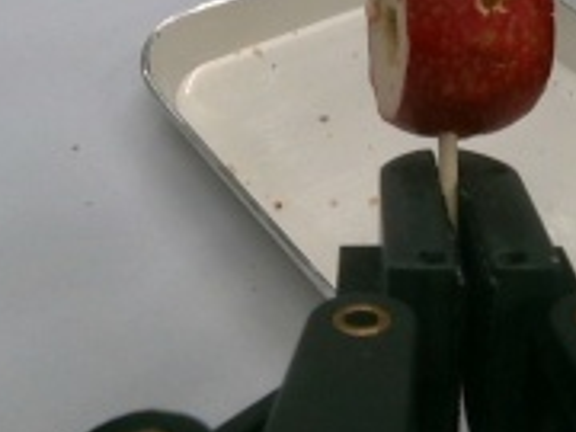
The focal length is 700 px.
need distance pixel <46, 308> to pixel <308, 360>
(Unit: metres) Round it. Return JSON. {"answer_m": 0.12}
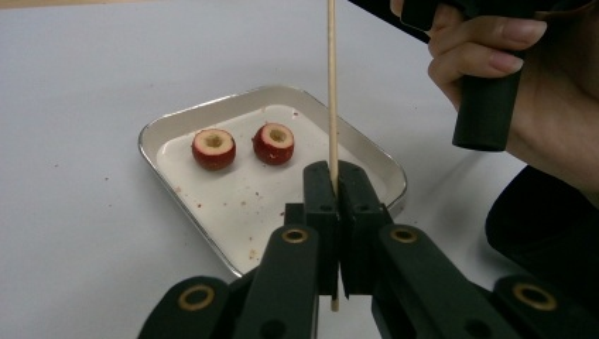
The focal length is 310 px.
need distance pixel <136, 40> to pixel <238, 178>
(Unit: metres) Round it. Return JSON. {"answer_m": 0.22}
